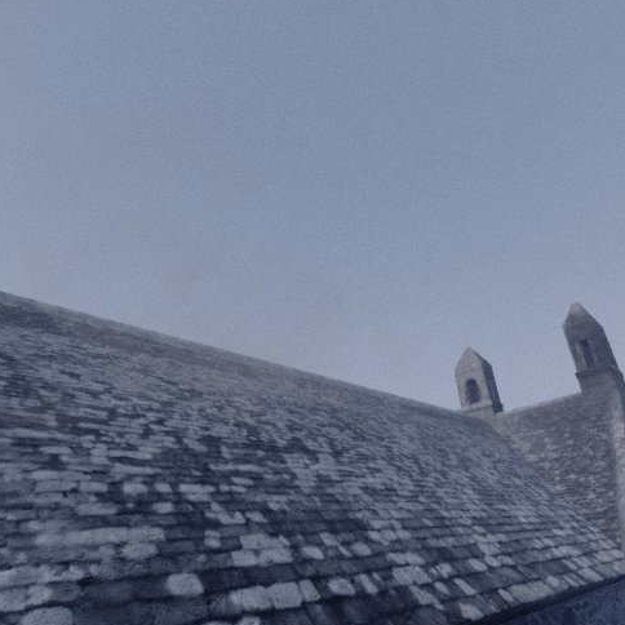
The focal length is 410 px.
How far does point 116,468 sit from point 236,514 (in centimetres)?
163

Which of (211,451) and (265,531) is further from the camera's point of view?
(211,451)

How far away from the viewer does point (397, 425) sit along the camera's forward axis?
12.8m

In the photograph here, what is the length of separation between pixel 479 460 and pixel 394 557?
827 centimetres

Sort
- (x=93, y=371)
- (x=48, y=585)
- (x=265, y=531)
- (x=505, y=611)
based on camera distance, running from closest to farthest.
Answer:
(x=48, y=585), (x=265, y=531), (x=505, y=611), (x=93, y=371)

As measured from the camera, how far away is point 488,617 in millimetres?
5319

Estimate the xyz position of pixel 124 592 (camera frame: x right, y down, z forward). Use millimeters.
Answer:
(-1645, 2479, 3554)

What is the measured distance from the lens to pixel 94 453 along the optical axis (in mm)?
5356

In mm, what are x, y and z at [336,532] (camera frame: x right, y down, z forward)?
(353, 3189, 5733)

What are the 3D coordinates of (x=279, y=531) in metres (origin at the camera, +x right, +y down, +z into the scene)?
(-0.42, 2.88, 5.23)

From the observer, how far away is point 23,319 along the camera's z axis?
8.97m

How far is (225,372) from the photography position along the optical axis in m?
11.1

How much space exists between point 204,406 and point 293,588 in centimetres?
451

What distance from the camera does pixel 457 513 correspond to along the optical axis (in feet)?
26.8

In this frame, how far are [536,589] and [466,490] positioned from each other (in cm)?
318

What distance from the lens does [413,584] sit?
534cm

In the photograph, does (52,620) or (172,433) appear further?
(172,433)

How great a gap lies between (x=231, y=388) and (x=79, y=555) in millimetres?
6331

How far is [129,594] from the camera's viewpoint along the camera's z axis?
11.6 ft

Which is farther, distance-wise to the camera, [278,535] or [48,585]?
[278,535]

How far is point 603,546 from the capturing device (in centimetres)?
1005

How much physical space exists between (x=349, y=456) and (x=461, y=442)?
280 inches

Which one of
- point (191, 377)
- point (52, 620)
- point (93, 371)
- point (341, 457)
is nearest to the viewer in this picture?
point (52, 620)
